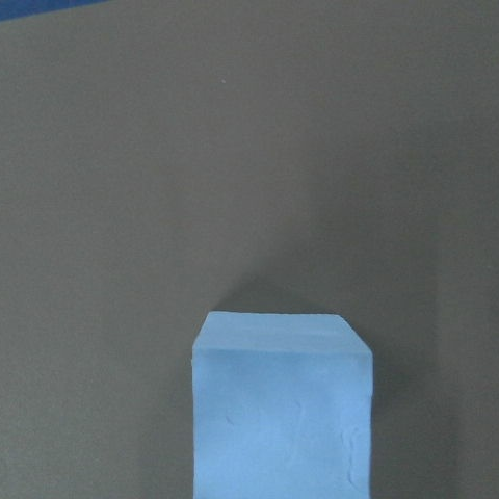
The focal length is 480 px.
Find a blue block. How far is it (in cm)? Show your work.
Location: (284, 382)
Edge pixels: (194, 405), (370, 405)
Size in pixels = 370 − 194 = 176 px
Real size ≈ 5.0 cm
Depth = focal length × real size / size in pixels = 480 × 5.0 / 176 = 13.6 cm
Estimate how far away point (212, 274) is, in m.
0.205
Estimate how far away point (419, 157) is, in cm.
19.2
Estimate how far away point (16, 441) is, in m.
0.221
